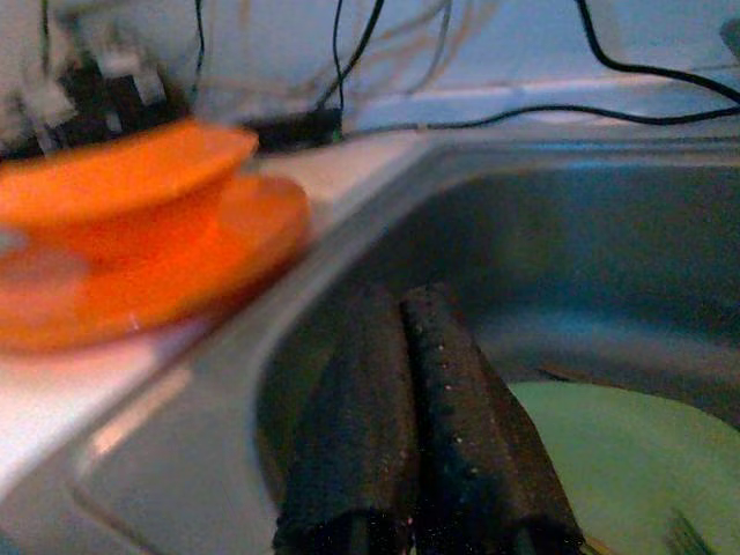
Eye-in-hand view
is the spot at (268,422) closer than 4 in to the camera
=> No
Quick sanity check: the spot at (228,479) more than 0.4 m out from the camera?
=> No
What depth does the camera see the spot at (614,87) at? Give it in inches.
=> Roughly 15.9 in
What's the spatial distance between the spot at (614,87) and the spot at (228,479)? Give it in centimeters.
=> Roughly 42.8 cm
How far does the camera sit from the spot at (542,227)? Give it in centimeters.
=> Roughly 38.6 cm
